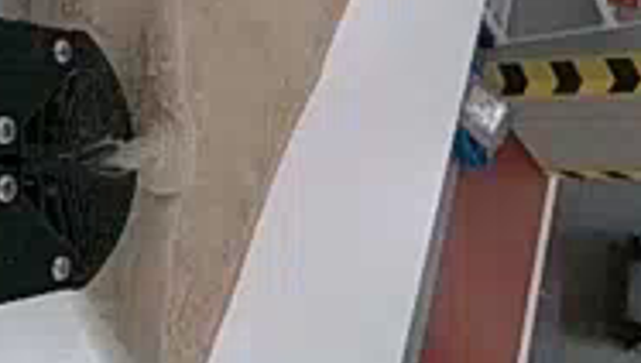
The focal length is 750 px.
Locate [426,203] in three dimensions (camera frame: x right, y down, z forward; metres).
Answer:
(0.089, 0.018, 0.613)

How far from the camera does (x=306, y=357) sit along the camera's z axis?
49.4cm

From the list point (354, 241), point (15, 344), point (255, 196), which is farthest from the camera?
point (354, 241)

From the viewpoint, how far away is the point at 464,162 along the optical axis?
2481mm

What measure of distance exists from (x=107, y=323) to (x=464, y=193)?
229.9 centimetres

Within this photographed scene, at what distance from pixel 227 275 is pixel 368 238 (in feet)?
0.511

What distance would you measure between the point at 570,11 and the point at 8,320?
2414mm

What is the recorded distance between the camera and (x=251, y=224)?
1.426 feet

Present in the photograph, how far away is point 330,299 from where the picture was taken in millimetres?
513

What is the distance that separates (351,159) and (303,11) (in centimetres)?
11.8

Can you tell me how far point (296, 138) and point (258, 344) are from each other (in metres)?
0.129

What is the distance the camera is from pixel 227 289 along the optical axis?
0.419 metres

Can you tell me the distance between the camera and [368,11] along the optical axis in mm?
540

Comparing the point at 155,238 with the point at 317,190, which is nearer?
the point at 155,238

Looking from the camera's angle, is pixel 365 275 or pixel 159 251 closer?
pixel 159 251

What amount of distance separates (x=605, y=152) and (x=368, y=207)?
2486mm

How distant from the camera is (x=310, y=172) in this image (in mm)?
491

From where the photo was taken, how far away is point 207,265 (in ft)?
1.326

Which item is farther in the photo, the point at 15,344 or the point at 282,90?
the point at 282,90

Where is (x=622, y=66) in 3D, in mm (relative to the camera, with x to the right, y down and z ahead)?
(968, -368, 2299)

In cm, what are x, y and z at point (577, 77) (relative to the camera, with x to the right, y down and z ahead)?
(85.4, -34.7, 239.5)

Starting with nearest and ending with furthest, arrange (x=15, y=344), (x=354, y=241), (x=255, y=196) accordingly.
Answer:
(x=15, y=344) < (x=255, y=196) < (x=354, y=241)

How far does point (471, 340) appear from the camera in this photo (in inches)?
104.90
